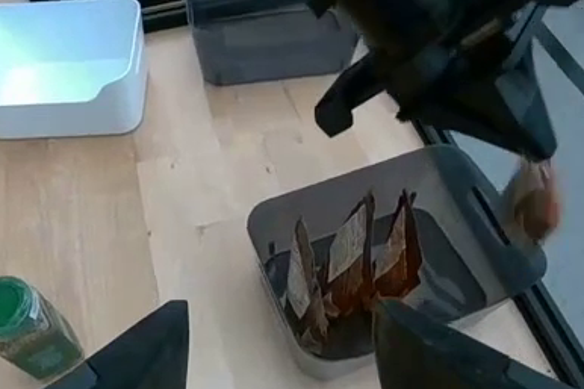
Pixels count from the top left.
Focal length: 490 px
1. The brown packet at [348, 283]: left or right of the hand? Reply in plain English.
right
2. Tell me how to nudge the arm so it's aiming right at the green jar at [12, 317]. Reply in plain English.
That's 0.158 m to the left and 0.112 m down.
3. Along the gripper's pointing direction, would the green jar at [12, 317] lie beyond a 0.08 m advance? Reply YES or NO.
YES.
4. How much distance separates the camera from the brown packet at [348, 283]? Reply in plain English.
0.348 m from the camera.
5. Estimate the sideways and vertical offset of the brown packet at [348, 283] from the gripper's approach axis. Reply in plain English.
In the end effector's frame, pointing the fingers straight at the brown packet at [348, 283] calls for a shift of 0.072 m to the right and 0.100 m down.
